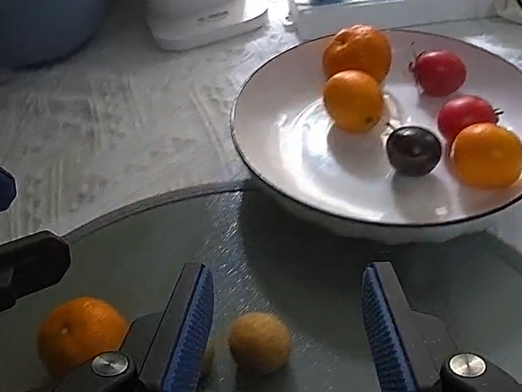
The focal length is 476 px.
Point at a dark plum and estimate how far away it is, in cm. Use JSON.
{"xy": [414, 149], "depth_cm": 22.3}
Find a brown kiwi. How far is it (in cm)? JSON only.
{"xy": [261, 343], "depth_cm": 16.5}
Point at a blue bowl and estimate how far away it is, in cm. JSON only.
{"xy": [32, 5], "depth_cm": 32.2}
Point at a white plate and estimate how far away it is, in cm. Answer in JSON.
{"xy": [278, 148], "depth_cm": 26.1}
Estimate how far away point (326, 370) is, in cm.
17.3
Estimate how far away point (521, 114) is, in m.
0.25
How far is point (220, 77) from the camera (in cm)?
34.2
